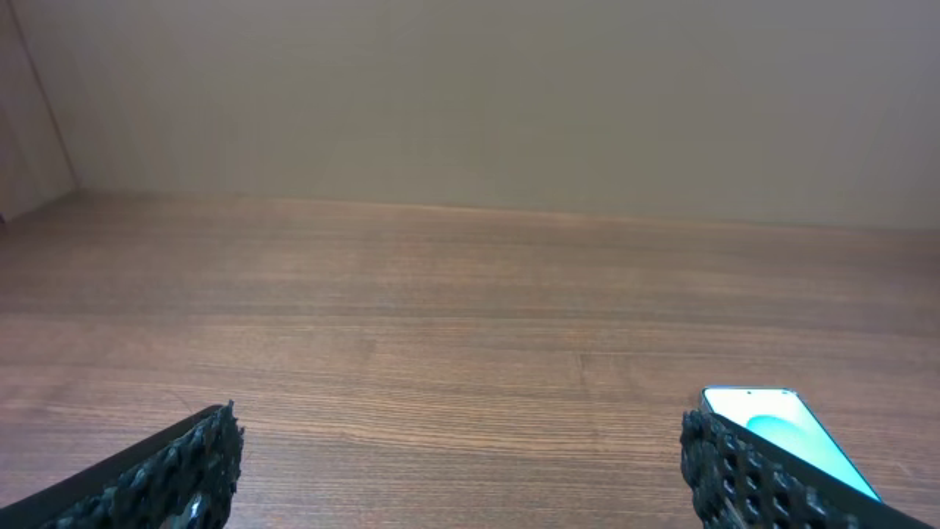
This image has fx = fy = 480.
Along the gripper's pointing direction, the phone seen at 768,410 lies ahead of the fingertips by 0.178 m.
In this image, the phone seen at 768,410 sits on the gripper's right.
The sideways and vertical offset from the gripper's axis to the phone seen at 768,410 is 0.206 m to the right and 0.161 m down.
